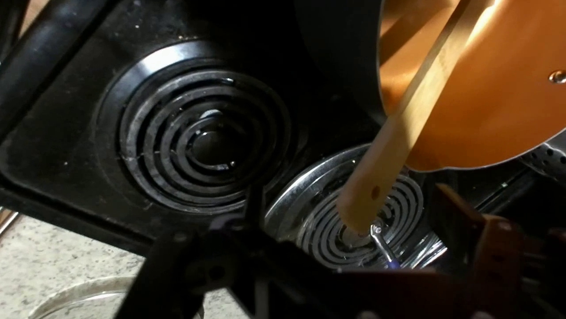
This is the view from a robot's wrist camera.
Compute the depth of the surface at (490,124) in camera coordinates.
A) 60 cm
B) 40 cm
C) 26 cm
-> C
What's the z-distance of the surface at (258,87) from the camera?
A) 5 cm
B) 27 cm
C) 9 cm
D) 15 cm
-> B
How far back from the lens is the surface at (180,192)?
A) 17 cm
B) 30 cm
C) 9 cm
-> B
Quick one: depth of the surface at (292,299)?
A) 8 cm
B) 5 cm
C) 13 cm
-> A
